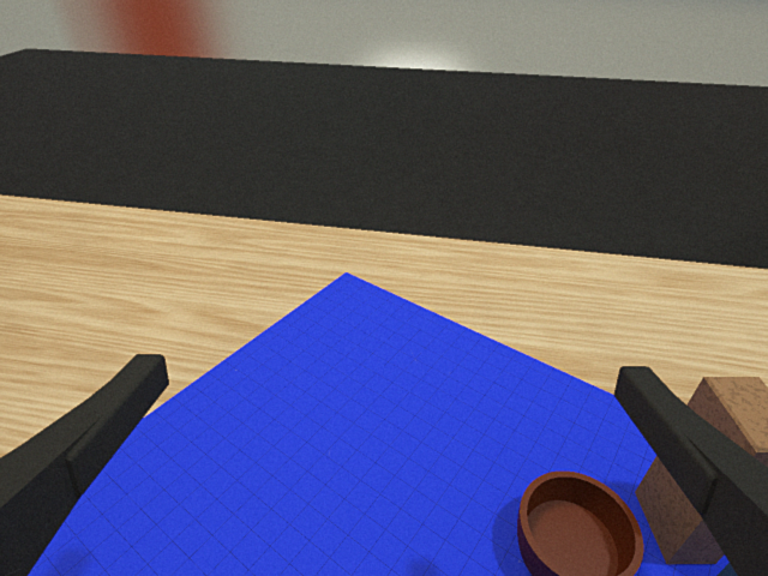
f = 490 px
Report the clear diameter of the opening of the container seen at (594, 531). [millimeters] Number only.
36

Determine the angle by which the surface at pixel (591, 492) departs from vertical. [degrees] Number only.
4

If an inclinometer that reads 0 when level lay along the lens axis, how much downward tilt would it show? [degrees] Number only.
37

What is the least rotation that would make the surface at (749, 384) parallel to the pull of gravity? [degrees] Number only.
90

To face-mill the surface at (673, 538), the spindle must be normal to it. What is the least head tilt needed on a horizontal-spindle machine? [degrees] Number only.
0

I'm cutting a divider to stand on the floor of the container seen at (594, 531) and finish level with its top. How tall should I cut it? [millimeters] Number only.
14

